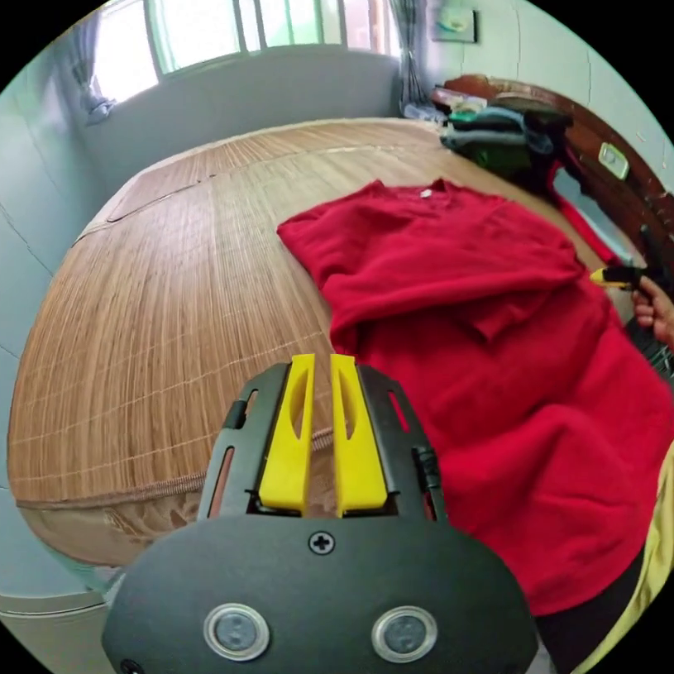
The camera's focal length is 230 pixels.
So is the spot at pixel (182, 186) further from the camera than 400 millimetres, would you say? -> Yes
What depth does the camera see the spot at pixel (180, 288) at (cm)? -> The spot at pixel (180, 288) sits about 32.9 centimetres away.
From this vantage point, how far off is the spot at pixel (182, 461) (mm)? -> Estimated at 187 millimetres.
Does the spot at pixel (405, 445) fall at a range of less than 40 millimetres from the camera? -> No
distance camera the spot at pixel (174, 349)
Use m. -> Around 0.263 metres.
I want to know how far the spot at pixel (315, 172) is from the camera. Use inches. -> Roughly 22.5 inches from the viewpoint.
